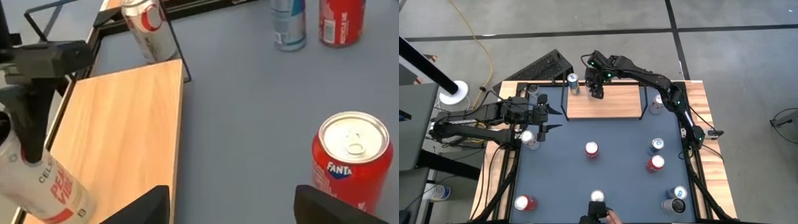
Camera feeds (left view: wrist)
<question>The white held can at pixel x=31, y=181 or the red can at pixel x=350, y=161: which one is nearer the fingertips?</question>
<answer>The red can</answer>
